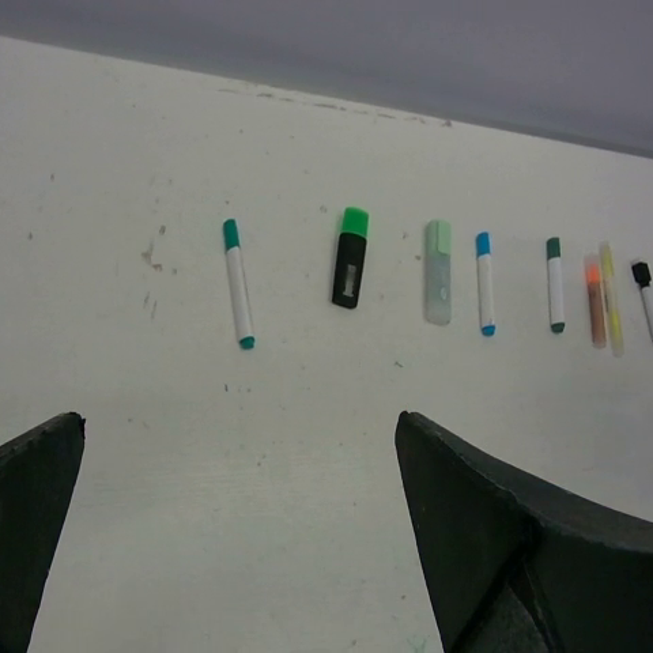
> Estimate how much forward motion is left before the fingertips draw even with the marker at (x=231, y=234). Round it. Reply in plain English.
Approximately 0.30 m.
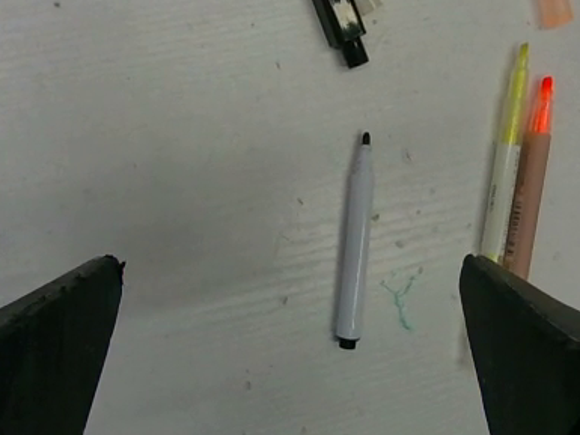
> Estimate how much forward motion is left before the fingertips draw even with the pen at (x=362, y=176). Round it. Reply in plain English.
Approximately 0.08 m.
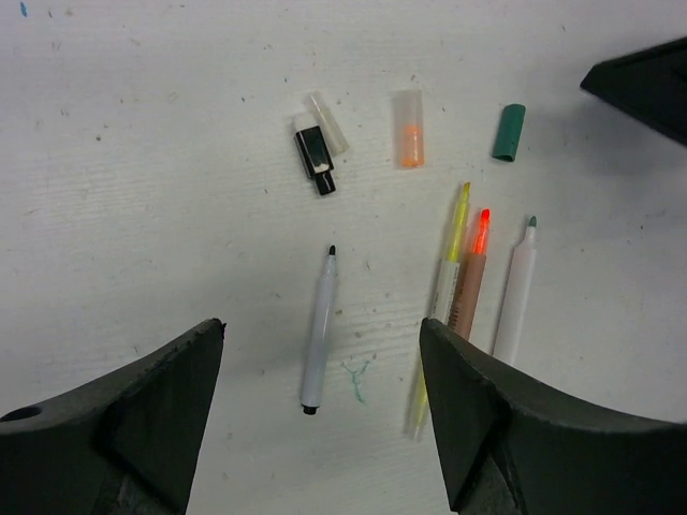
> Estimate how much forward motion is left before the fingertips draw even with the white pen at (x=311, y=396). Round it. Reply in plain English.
Approximately 0.01 m.
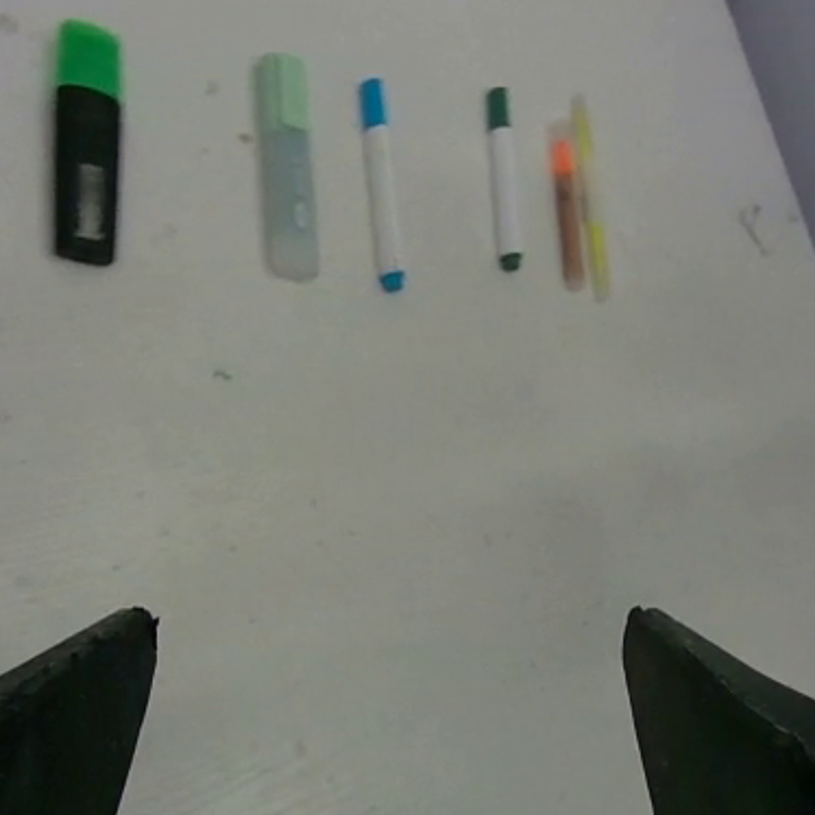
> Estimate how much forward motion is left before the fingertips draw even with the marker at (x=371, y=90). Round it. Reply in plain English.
Approximately 0.38 m.
